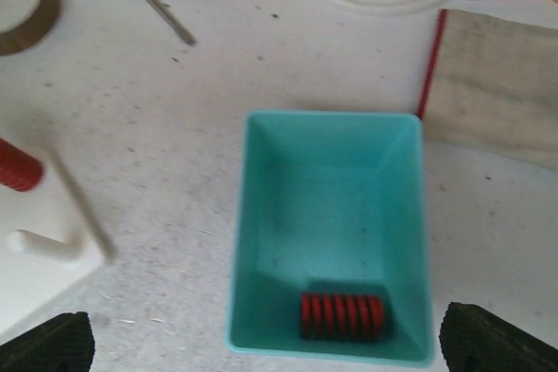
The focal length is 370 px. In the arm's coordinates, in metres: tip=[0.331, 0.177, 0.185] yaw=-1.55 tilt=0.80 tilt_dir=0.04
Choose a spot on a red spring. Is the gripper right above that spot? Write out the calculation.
Red spring: at (8, 166)
Spot straight below the gripper: (267, 328)
Error right in the picture ≈ -0.184 m
Error up in the picture ≈ 0.108 m
Picture right, in the arm's axes = (cos(yaw), sin(yaw)) = (cos(-1.55), sin(-1.55)) = (0.021, -1.000)
Picture up, in the arm's axes = (-sin(yaw), cos(yaw)) = (1.000, 0.021)
Move = error right · picture right + error up · picture up = -0.184 · (0.021, -1.000) + 0.108 · (1.000, 0.021) = (0.104, 0.186) m
New position = tip + move = (0.331, 0.177) + (0.104, 0.186) = (0.435, 0.363) m
Length of the move = √(0.104² + 0.186²) = 0.213 m
Lined up (within 0.02 m)? 0.213 ≥ 0.02, so no
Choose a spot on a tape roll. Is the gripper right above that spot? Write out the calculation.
Tape roll: at (24, 35)
Spot straight below the gripper: (267, 328)
Error right in the picture ≈ -0.223 m
Error up in the picture ≈ 0.255 m
Picture right, in the arm's axes = (cos(yaw), sin(yaw)) = (cos(-1.55), sin(-1.55)) = (0.021, -1.000)
Picture up, in the arm's axes = (-sin(yaw), cos(yaw)) = (1.000, 0.021)
Move = error right · picture right + error up · picture up = -0.223 · (0.021, -1.000) + 0.255 · (1.000, 0.021) = (0.250, 0.228) m
New position = tip + move = (0.331, 0.177) + (0.250, 0.228) = (0.581, 0.405) m
Length of the move = √(0.250² + 0.228²) = 0.338 m
Lined up (within 0.02 m)? 0.338 ≥ 0.02, so no
